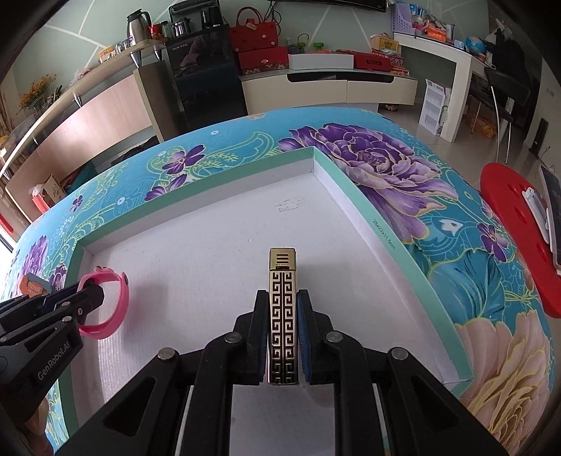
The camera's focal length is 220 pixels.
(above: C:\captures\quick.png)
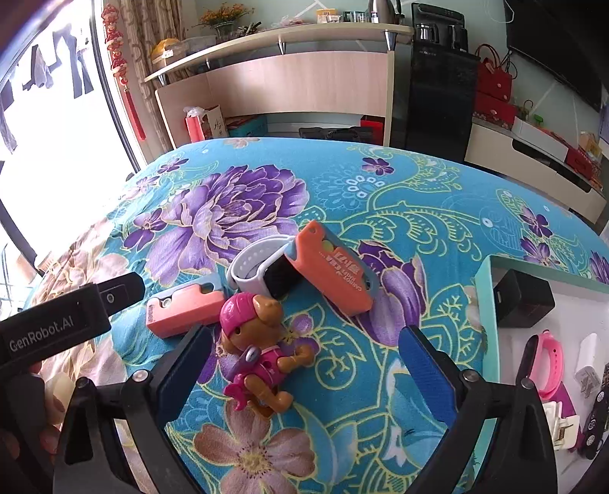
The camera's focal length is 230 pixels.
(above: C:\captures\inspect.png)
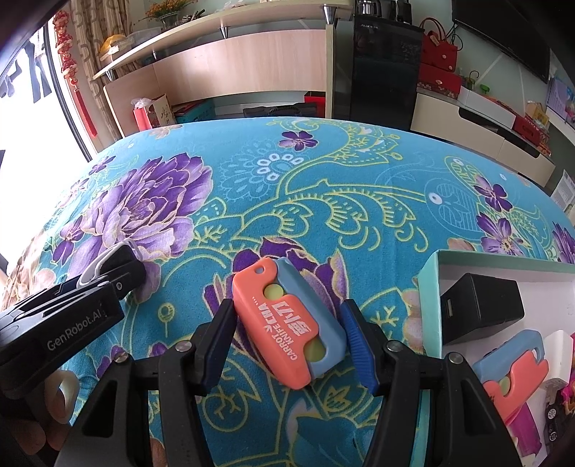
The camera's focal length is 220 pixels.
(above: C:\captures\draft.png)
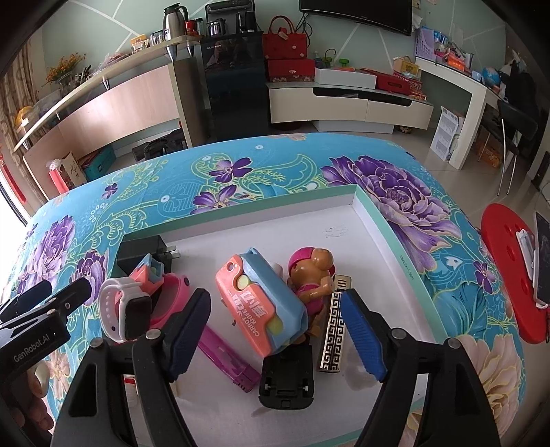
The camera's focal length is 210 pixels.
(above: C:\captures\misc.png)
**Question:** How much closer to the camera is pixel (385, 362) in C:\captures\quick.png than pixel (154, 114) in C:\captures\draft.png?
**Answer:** 91.7 cm

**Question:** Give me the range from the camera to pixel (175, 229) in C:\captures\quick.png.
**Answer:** 19.4 cm

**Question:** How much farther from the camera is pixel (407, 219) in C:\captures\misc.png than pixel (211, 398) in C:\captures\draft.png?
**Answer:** 13.7 cm

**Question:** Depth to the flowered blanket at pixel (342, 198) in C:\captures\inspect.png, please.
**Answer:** 24.4 cm

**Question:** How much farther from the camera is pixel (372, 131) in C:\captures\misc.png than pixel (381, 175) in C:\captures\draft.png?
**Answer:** 110.4 cm

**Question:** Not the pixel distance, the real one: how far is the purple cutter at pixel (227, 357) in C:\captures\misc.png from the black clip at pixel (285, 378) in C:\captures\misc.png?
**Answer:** 5.3 cm

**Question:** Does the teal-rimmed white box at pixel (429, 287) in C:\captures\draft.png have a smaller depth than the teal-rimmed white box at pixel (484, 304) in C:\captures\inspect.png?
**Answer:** yes

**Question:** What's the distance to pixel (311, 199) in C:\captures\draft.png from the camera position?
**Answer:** 18.0 cm

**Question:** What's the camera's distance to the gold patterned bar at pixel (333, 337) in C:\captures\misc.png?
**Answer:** 13.7 cm

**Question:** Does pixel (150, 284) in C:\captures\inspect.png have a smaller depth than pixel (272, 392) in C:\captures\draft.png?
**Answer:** no

